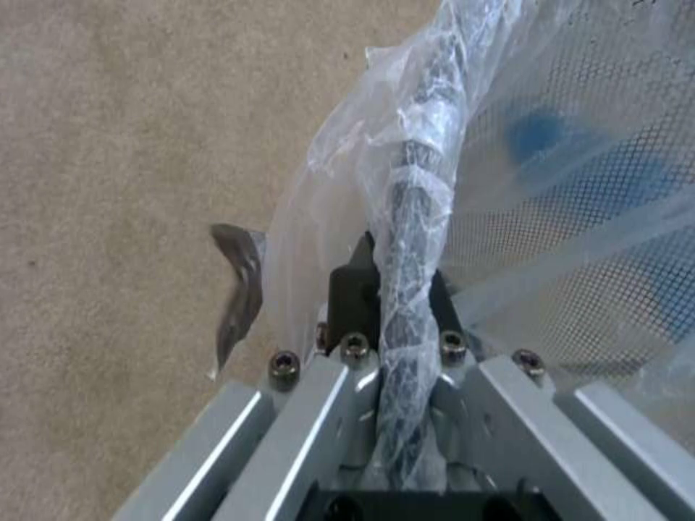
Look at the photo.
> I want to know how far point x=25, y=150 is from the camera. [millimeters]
369 millimeters, roughly.
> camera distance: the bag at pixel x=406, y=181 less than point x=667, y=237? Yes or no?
yes
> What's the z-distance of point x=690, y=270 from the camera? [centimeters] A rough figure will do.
It's roughly 19 centimeters from the lens.
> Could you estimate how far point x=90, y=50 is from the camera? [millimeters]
Its depth is about 399 millimeters.
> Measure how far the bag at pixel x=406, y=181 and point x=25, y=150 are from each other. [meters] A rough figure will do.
It's about 0.45 meters.
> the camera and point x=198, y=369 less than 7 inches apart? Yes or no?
no
